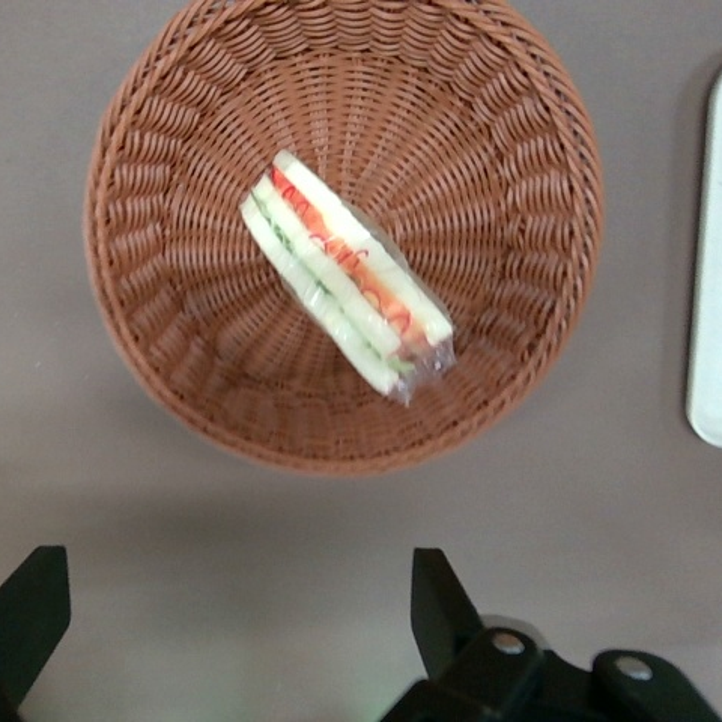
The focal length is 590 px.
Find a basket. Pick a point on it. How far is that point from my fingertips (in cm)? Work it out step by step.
Where the fingertips would meet: at (245, 555), depth ≈ 16.3 cm
Basket: at (163, 301), depth ≈ 38.1 cm
Ahead = object depth − fingertip depth = 38.1 − 16.3 = 21.8 cm
Right of the fingertips ≈ -7.0 cm
Down from the fingertips ≈ -9.6 cm
Straight-line distance = √(ahead² + right² + down²) = √(21.8² + (-7.0)² + (-9.6)²) = 24.8 cm
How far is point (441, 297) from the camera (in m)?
0.382
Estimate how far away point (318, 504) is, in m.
0.459
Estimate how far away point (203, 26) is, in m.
0.290
